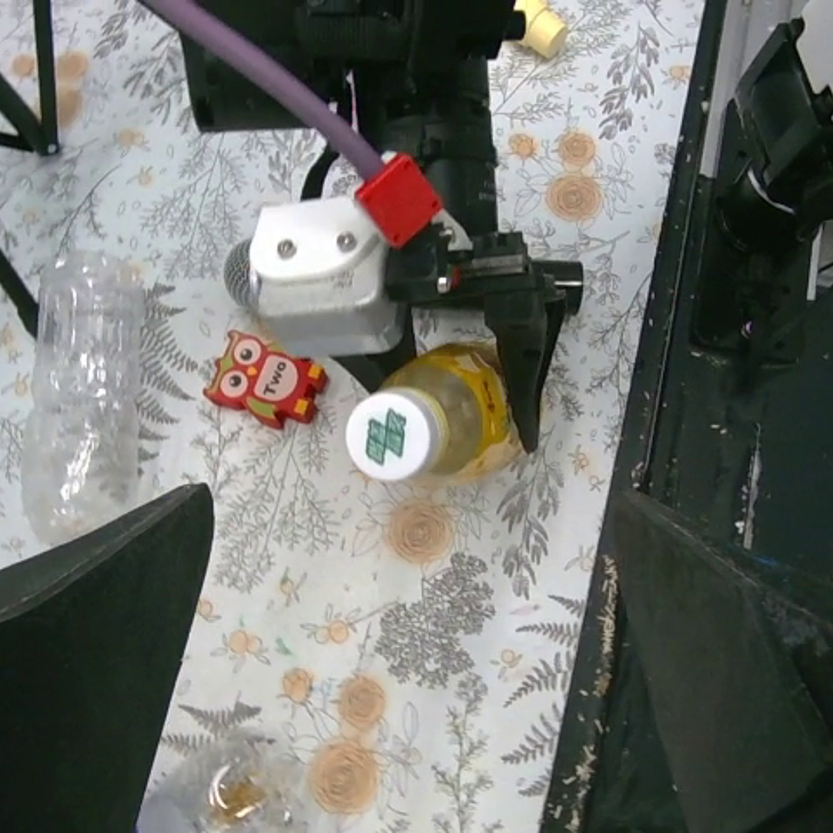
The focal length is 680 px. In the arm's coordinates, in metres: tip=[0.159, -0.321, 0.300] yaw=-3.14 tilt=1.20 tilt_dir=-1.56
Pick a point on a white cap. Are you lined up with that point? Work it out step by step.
White cap: at (394, 429)
Going straight down, the gripper lands at: (431, 598)
Offset right in the image: about -0.009 m
Offset up in the image: about 0.037 m
Image right, in the arm's axes = (cos(yaw), sin(yaw)) = (cos(-3.14), sin(-3.14)) = (-1.000, -0.002)
Image up, in the arm's axes = (-sin(yaw), cos(yaw)) = (0.002, -1.000)
Move = offset right * image right + offset up * image up = -0.009 * (-1.000, -0.002) + 0.037 * (0.002, -1.000) = (0.009, -0.037) m
Goal = tip + move = (0.159, -0.321) + (0.009, -0.037) = (0.168, -0.358) m
Distance to move = sqrt(0.009^2 + (-0.037)^2) = 0.038 m
Lined up (within 0.02 m)? 0.038 >= 0.02, so no
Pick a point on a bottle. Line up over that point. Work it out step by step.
Bottle: at (78, 485)
Going straight down, the gripper lands at: (431, 598)
Offset right in the image: about -0.223 m
Offset up in the image: about 0.067 m
Image right, in the arm's axes = (cos(yaw), sin(yaw)) = (cos(-3.14), sin(-3.14)) = (-1.000, -0.002)
Image up, in the arm's axes = (-sin(yaw), cos(yaw)) = (0.002, -1.000)
Move = offset right * image right + offset up * image up = -0.223 * (-1.000, -0.002) + 0.067 * (0.002, -1.000) = (0.223, -0.067) m
Goal = tip + move = (0.159, -0.321) + (0.223, -0.067) = (0.382, -0.388) m
Distance to move = sqrt(0.223^2 + (-0.067)^2) = 0.233 m
Lined up before the move (within 0.02 m)? 0.233 >= 0.02, so no
